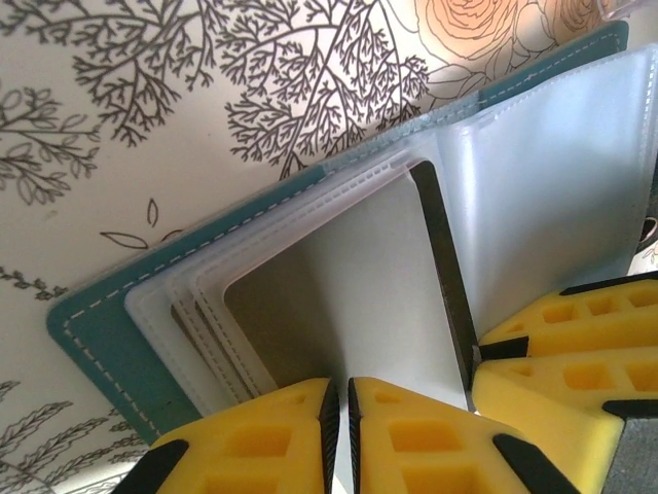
**Say the depth of the dark card near (445, 262). Use a full sentence.**
The dark card near (445, 262) is at a depth of 10.2 cm.

**Can you tell if pixel (39, 214) is closer to the camera than pixel (404, 236)?**
Yes

**At what distance from the camera does pixel (439, 43) appear? Use a full sentence.**
The scene depth at pixel (439, 43) is 9.2 cm.

**Of pixel (490, 82) and pixel (190, 79), which has the smaller depth? Use a full sentence.**
Measured from the camera, the closer of pixel (490, 82) and pixel (190, 79) is pixel (190, 79).

**dist the dark card near (445, 262) to pixel (39, 214)? Use a full sentence.**
The dark card near (445, 262) and pixel (39, 214) are 8.6 cm apart.

